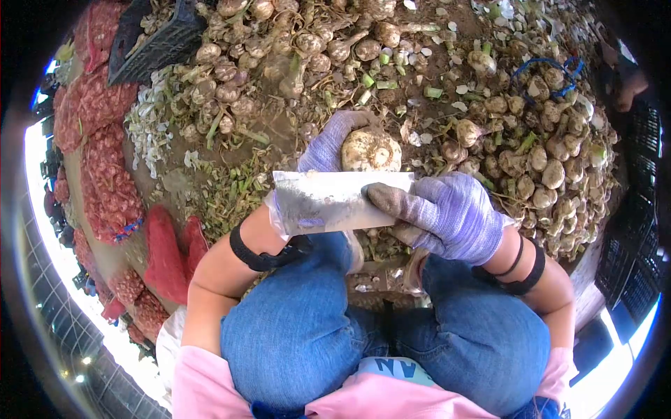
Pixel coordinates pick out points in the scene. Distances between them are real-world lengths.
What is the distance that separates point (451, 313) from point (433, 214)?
0.465 feet

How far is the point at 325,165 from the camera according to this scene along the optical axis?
0.18m

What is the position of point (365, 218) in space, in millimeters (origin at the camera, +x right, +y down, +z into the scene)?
(17, 9, 179)

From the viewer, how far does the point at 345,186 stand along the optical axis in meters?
0.17

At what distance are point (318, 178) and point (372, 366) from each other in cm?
19.1

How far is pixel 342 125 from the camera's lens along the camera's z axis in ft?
0.60

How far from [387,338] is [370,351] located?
1.65 inches

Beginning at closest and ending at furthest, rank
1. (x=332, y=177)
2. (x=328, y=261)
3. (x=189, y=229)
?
(x=332, y=177) < (x=328, y=261) < (x=189, y=229)

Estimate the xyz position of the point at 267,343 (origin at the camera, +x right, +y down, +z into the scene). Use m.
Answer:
(-0.060, 0.106, 0.135)

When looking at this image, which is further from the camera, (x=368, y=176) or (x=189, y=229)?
(x=189, y=229)

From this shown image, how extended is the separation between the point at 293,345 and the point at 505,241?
0.753 feet

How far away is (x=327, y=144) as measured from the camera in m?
0.18

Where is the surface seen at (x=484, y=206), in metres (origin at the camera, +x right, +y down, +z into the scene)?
(0.138, -0.001, 0.179)

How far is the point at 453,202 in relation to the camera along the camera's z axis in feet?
0.56

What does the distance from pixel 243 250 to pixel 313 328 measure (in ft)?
0.39

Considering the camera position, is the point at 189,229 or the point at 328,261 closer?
the point at 328,261

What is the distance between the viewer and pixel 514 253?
0.18m

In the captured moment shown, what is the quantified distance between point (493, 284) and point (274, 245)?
27.7cm

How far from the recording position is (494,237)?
0.579ft

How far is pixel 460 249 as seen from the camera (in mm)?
180

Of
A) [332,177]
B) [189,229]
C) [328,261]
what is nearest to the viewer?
[332,177]

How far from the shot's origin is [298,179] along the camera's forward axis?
158 mm
